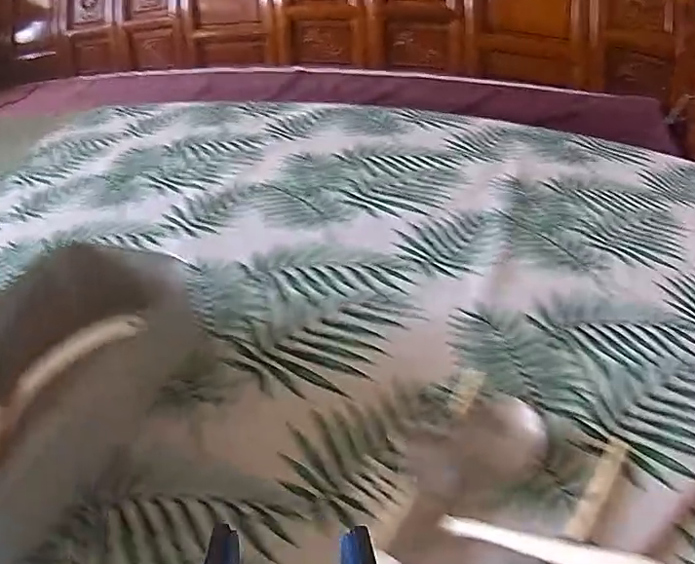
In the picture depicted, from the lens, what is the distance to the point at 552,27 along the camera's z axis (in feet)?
3.774

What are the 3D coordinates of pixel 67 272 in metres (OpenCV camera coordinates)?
(-0.189, -0.012, 0.379)

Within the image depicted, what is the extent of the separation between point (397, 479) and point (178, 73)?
4.439ft

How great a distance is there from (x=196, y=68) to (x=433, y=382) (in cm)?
131.2

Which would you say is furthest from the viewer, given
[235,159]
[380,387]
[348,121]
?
[348,121]

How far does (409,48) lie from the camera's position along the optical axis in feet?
4.186

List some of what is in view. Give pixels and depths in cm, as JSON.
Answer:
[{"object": "grey metal spoon", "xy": [498, 448], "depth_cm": 27.6}]

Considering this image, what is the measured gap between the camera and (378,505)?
0.264 m

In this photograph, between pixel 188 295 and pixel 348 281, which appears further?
pixel 348 281

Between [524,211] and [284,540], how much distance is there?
0.351 m

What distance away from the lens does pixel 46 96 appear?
142.7 cm

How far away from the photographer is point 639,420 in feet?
0.989

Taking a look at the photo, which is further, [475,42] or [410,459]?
[475,42]

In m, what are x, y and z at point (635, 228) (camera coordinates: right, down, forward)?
(0.247, -0.055, 0.476)

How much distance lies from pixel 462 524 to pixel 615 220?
33.9 cm

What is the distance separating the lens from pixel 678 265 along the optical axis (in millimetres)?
429

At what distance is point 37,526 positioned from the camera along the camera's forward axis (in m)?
0.237

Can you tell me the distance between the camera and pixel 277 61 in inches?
54.81
